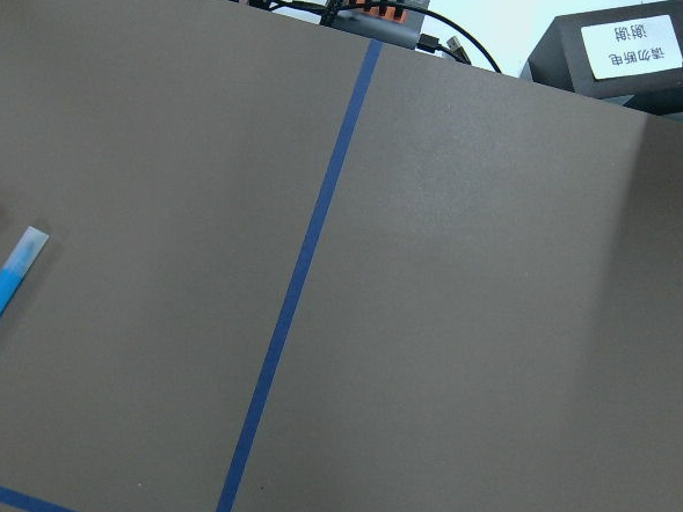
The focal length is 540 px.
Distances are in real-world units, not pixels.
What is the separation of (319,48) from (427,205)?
151 mm

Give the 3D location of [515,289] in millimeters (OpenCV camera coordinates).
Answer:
(126, 24, 391)

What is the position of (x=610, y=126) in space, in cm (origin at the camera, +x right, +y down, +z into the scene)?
(20.5, -9.8, 41.2)

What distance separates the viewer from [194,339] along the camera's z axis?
38.2 cm

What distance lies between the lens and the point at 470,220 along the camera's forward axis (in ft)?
1.309

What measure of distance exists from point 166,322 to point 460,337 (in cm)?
21.2

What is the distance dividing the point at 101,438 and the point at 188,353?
8.3 centimetres

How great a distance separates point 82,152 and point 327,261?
0.205 metres

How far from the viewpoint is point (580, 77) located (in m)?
0.456

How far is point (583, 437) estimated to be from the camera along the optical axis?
37.4 cm

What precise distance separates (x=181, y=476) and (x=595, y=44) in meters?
0.475

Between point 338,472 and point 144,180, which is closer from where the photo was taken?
point 338,472

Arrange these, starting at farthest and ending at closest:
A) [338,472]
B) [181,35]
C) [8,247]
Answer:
[181,35], [8,247], [338,472]

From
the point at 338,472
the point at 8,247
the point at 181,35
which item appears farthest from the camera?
the point at 181,35

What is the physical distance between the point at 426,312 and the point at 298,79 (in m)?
0.204

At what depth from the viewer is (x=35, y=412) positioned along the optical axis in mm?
373

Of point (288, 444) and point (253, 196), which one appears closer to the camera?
point (288, 444)

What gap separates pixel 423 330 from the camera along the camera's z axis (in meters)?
0.385

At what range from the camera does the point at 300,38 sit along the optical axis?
1.383 ft

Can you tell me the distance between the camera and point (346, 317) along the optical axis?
1.267 ft

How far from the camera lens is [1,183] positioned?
400mm

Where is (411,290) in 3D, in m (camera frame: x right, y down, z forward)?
(0.051, 0.025, 0.390)
